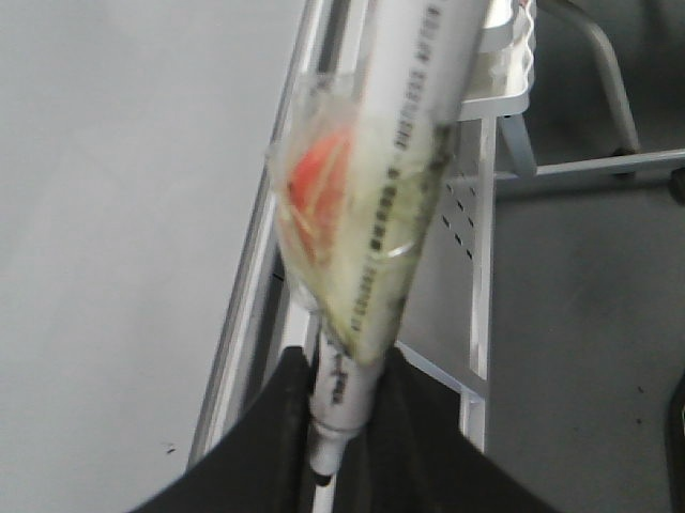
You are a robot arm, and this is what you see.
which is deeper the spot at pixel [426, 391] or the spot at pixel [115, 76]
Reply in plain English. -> Ranking the spot at pixel [426, 391] and the spot at pixel [115, 76] by depth, the farther comes out as the spot at pixel [115, 76].
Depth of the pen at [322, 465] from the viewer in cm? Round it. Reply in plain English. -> The estimated depth of the pen at [322, 465] from the camera is 11 cm.
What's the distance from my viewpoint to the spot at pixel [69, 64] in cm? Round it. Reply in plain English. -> The z-distance from the camera to the spot at pixel [69, 64] is 16 cm.
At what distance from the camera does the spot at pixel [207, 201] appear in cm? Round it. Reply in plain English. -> From the viewpoint of this photo, the spot at pixel [207, 201] is 21 cm away.
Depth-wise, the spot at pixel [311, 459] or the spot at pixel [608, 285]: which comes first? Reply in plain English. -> Looking at the spot at pixel [311, 459] and the spot at pixel [608, 285], the camera sits closer to the spot at pixel [311, 459].
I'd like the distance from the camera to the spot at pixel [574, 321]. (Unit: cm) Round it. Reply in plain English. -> Measured from the camera, the spot at pixel [574, 321] is 90 cm away.
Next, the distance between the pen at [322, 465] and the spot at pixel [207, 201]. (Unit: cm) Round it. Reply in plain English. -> The direct distance between the pen at [322, 465] and the spot at pixel [207, 201] works out to 12 cm.
